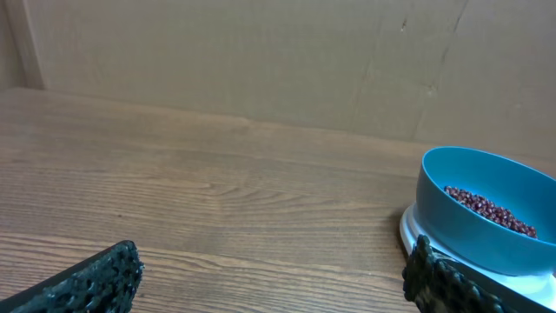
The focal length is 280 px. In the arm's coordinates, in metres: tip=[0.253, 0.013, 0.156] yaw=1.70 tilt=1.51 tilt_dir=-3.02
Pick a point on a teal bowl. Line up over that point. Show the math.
Teal bowl: pixel (514, 255)
Where the gripper would land: below the image
Gap right in the image ≈ 0.223 m
Gap up in the image ≈ 0.104 m
Image right, in the arm's axes = (cos(yaw), sin(yaw)) = (cos(1.70), sin(1.70)) = (-0.129, 0.992)
Image up, in the arm's axes = (-sin(yaw), cos(yaw)) = (-0.992, -0.129)
Move = gap right × image right + gap up × image up = 0.223 × (-0.129, 0.992) + 0.104 × (-0.992, -0.129) = (-0.132, 0.208) m
New position = tip + move = (0.253, 0.013) + (-0.132, 0.208) = (0.121, 0.221) m
Length of the move = √((-0.132)² + 0.208²) = 0.246 m
Already lined up (within 0.02 m)? 0.246 ≥ 0.02, so no
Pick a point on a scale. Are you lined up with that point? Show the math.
Scale: pixel (535, 287)
Where the gripper would land: below the image
Gap right in the image ≈ 0.278 m
Gap up in the image ≈ 0.110 m
Image right, in the arm's axes = (cos(yaw), sin(yaw)) = (cos(1.70), sin(1.70)) = (-0.129, 0.992)
Image up, in the arm's axes = (-sin(yaw), cos(yaw)) = (-0.992, -0.129)
Move = gap right × image right + gap up × image up = 0.278 × (-0.129, 0.992) + 0.110 × (-0.992, -0.129) = (-0.145, 0.262) m
New position = tip + move = (0.253, 0.013) + (-0.145, 0.262) = (0.108, 0.275) m
Length of the move = √((-0.145)² + 0.262²) = 0.299 m
Lined up (within 0.02 m)? 0.299 ≥ 0.02, so no
